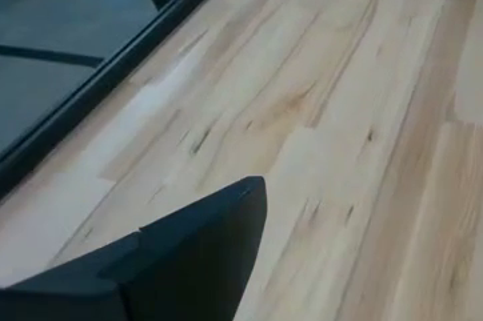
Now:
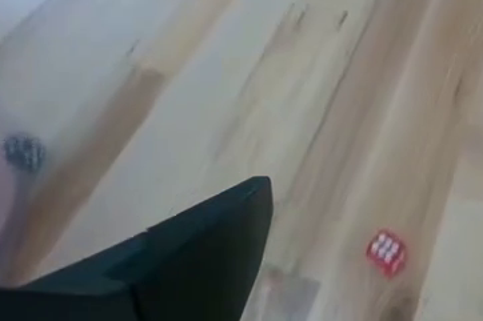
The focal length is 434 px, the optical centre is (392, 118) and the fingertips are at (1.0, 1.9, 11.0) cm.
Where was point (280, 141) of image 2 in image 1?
out of view
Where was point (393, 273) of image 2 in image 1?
out of view
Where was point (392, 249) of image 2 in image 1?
out of view
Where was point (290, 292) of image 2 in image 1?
out of view
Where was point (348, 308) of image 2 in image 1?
out of view
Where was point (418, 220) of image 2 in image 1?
out of view
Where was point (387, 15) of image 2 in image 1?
[387, 207]
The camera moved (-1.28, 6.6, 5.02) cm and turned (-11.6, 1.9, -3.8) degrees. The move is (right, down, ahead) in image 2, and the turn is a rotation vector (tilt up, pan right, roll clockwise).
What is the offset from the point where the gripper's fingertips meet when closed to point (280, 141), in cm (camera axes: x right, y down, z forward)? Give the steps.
In image 1: out of view, so can't triangulate
Depth ≈ 23.3 cm
Right of the camera = (x - centre x) * depth / focal length = (280 - 392) * 23.3 / 434 = -6.0 cm
Down from the camera = (y - centre y) * depth / focal length = (141 - 118) * 23.3 / 434 = 1.2 cm
Offset = (right, down, depth) - fingertips = (-6.0, 1.2, 23.3) - (1.0, 1.9, 11.0) = (-7.0, -0.7, 12.3) cm
Would closing now pinch that exact spot? no
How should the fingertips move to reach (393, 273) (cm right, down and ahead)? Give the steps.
In image 1: out of view, so can't triangulate
Depth ≈ 19.2 cm
Right of the camera = (x - centre x) * depth / focal length = (393 - 392) * 19.2 / 434 = 0.0 cm
Down from the camera = (y - centre y) * depth / focal length = (273 - 118) * 19.2 / 434 = 6.9 cm
Offset = (right, down, depth) - fingertips = (0.0, 6.9, 19.2) - (1.0, 1.9, 11.0) = (-1.0, 5.0, 8.2) cm
Would closing now pinch that exact spot? no
